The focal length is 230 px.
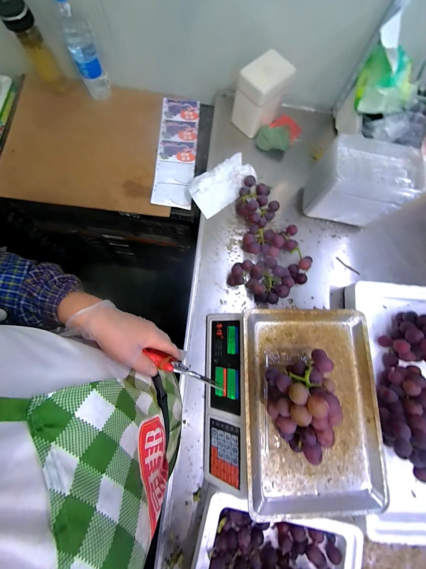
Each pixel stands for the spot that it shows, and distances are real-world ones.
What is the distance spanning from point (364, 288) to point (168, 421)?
49.9 cm

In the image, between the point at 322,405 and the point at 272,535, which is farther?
the point at 272,535

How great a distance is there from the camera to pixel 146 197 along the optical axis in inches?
25.02

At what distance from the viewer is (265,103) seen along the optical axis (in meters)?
0.535

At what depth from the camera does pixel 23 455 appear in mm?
176

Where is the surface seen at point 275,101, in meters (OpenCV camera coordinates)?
(0.157, -0.460, 0.577)

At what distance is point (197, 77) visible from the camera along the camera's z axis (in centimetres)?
67.3

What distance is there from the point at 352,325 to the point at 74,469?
1.547ft

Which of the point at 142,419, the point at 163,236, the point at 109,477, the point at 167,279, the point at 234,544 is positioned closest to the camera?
the point at 109,477

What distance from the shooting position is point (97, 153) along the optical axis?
2.134 feet

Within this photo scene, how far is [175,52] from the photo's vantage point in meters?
0.616

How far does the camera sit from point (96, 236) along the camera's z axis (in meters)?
0.871

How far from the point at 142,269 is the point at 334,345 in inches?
40.27

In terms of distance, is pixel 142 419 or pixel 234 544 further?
pixel 234 544

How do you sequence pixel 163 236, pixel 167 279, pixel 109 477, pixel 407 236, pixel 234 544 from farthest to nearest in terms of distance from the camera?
pixel 167 279
pixel 163 236
pixel 407 236
pixel 234 544
pixel 109 477

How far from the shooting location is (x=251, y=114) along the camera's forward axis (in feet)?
1.848

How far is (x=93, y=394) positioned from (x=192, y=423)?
32.3 cm

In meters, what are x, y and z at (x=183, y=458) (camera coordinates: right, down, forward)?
(-0.061, 0.361, 0.476)

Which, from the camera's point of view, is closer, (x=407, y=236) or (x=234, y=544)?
(x=234, y=544)

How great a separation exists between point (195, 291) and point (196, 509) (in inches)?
17.24

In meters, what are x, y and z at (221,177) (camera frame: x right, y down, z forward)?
(0.022, -0.278, 0.593)

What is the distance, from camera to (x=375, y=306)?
0.540m

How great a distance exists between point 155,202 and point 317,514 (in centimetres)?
73.3
